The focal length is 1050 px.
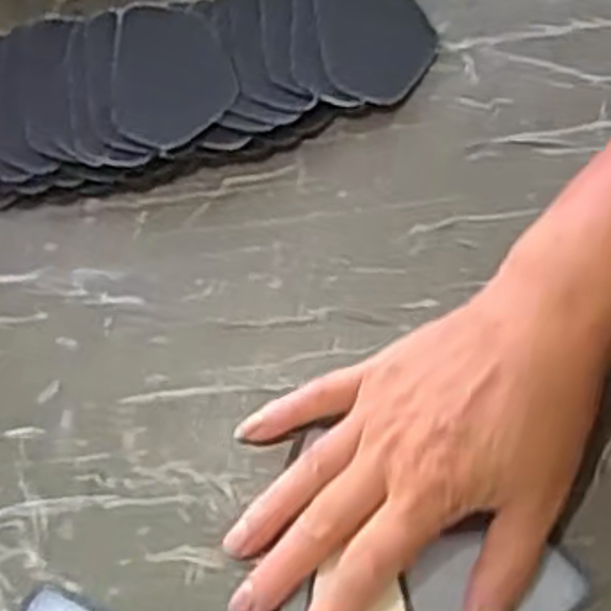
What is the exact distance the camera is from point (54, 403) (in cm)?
44.7

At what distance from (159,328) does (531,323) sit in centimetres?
16.5

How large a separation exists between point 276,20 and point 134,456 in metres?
0.203

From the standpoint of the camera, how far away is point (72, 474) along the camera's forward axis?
436 millimetres

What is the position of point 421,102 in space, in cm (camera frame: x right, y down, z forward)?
(5.2, -9.0, 47.5)

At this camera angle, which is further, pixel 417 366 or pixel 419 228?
pixel 419 228

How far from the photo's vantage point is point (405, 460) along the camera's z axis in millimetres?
381

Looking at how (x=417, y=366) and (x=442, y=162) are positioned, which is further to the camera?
(x=442, y=162)

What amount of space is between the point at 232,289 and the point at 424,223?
8.8 centimetres

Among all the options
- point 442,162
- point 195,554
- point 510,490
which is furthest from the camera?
point 442,162

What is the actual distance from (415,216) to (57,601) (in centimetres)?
21.8

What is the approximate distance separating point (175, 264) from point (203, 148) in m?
0.052

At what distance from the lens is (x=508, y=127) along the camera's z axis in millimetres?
467

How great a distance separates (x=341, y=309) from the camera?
1.471ft

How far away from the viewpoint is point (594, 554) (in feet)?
1.303

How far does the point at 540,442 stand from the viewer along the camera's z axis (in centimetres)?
37.1

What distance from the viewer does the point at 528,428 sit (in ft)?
1.215

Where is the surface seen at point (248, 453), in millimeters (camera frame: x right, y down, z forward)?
(-23, 61, 431)

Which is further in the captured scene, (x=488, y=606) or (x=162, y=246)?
(x=162, y=246)

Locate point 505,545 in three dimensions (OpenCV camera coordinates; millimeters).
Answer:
(73, 89, 378)

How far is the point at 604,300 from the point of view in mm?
365

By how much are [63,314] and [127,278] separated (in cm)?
3.1

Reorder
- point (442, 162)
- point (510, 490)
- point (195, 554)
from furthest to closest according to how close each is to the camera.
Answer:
point (442, 162), point (195, 554), point (510, 490)
